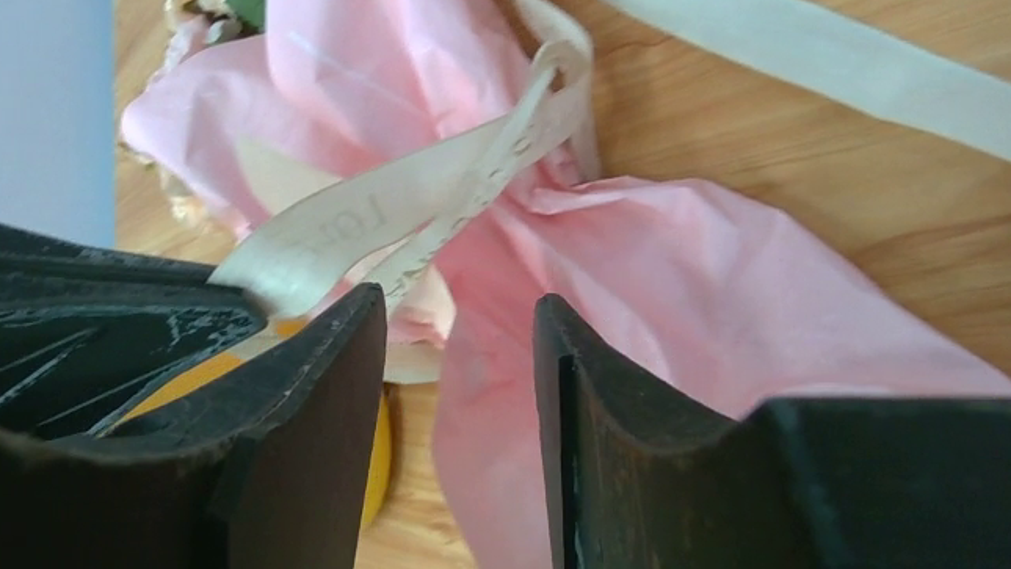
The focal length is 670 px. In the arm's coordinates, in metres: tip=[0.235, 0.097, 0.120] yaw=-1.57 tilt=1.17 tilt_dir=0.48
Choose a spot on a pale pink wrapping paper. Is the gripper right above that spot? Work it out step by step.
Pale pink wrapping paper: pixel (709, 287)
Where the gripper would land: (670, 289)
Error right in the picture ≈ 0.012 m
Error up in the picture ≈ 0.001 m
Picture right, in the arm's axes = (cos(yaw), sin(yaw)) = (cos(-1.57), sin(-1.57)) = (0.001, -1.000)
Picture up, in the arm's axes = (-sin(yaw), cos(yaw)) = (1.000, 0.001)
Move = error right × picture right + error up × picture up = 0.012 × (0.001, -1.000) + 0.001 × (1.000, 0.001) = (0.001, -0.012) m
Goal = tip + move = (0.235, 0.097) + (0.001, -0.012) = (0.236, 0.085) m
Length of the move = √(0.001² + (-0.012)²) = 0.012 m
Lined up (within 0.02 m)? 0.012 < 0.02, so yes
